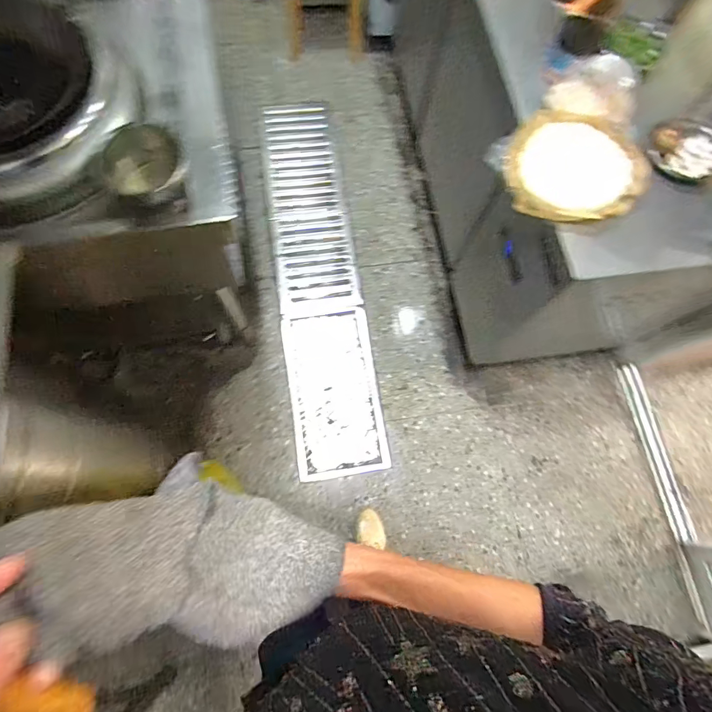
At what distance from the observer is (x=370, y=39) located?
1.691m

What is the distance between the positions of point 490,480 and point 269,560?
3.691 ft

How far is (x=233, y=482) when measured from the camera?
100.8 centimetres

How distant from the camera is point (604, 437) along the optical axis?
1361mm

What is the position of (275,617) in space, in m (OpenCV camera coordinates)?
(-0.057, 0.186, 0.299)

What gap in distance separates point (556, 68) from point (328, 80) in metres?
1.113

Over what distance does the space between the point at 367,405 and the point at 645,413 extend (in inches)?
35.96

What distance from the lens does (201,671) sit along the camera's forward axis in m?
1.131

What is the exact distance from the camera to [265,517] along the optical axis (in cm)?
34.1

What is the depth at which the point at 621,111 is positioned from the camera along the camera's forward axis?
77.8 cm

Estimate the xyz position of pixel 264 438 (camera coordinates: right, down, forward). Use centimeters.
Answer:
(-28.6, 25.9, 132.2)

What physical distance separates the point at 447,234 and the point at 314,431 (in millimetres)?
768

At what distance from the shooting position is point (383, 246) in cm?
151.5

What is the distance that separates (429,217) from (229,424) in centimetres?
100.2

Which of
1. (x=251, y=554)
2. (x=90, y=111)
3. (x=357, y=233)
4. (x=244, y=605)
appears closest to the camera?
(x=244, y=605)

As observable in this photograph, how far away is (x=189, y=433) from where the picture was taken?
1.287 meters

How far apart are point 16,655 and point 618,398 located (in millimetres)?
1554

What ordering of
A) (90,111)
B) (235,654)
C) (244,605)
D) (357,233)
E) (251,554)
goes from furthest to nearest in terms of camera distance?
(357,233) → (235,654) → (90,111) → (251,554) → (244,605)

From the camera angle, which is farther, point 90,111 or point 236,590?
point 90,111

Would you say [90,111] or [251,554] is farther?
[90,111]

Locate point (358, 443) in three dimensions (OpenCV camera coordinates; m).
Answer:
(0.008, 0.278, 1.329)

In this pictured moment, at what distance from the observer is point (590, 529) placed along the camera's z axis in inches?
49.78
